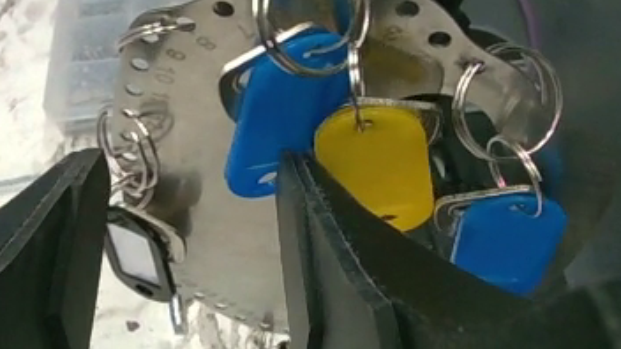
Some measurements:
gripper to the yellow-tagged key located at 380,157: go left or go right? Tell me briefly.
Right, that's it.
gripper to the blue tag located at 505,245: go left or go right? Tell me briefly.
Right, that's it.
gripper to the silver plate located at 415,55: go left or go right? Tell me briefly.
Right, that's it.
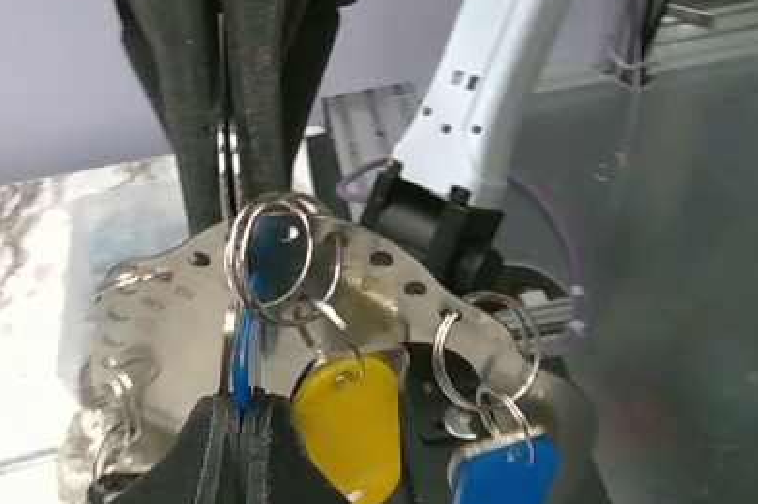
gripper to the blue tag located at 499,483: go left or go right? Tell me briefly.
Right, that's it.
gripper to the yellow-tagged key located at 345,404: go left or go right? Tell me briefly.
Right, that's it.
